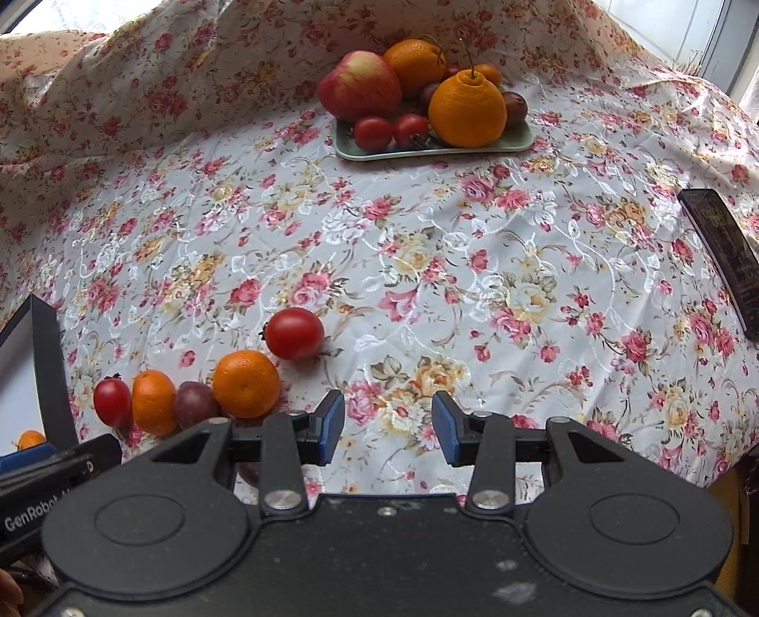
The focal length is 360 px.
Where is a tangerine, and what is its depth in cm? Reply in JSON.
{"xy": [467, 107], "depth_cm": 24.0}
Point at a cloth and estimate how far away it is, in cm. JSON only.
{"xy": [180, 198], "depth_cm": 29.0}
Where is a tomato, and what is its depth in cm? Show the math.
Pixel: (293, 335)
Endpoints: (286, 308), (300, 358)
Apparent size = sqrt((300 - 286)**2 + (358 - 308)**2) = 52 px
Actual size ~ 3.0 cm
Depth = focal length * actual size / apparent size = 360 * 3.0 / 52 = 20.8 cm
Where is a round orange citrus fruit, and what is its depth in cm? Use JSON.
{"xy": [246, 380], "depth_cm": 18.0}
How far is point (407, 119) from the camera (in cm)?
26.8
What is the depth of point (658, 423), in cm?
17.6
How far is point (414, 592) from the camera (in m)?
0.036
